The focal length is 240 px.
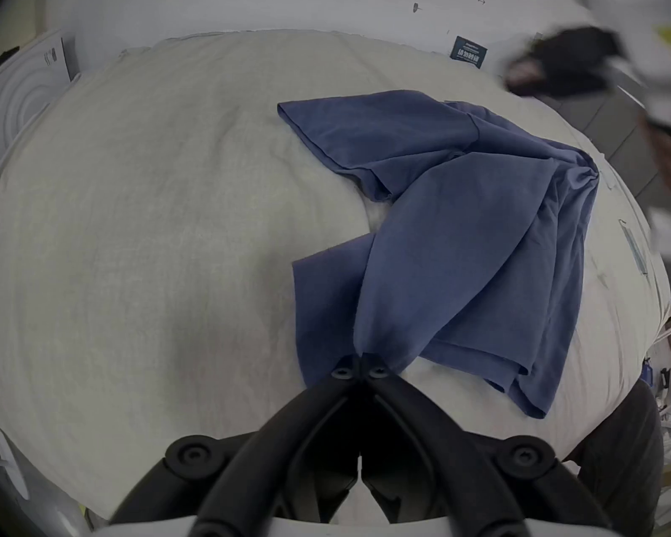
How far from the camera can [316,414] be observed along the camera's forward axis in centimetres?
6.8

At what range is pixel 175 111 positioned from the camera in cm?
20.4

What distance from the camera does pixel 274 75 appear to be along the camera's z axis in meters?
0.260

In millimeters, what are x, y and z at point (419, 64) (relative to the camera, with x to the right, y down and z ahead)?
(192, -483, 406)

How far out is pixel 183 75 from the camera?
9.90 inches

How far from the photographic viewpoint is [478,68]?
0.709 m

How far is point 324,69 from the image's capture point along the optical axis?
0.940ft

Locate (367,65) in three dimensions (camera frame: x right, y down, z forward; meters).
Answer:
(0.050, -0.366, 0.327)

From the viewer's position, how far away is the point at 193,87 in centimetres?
23.1

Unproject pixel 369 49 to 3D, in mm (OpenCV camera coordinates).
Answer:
(69, -522, 410)

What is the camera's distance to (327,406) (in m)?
0.073

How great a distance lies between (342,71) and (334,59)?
0.081 m

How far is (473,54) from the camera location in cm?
65.7

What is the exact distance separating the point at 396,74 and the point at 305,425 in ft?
1.568

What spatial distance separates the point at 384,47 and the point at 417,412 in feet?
2.552
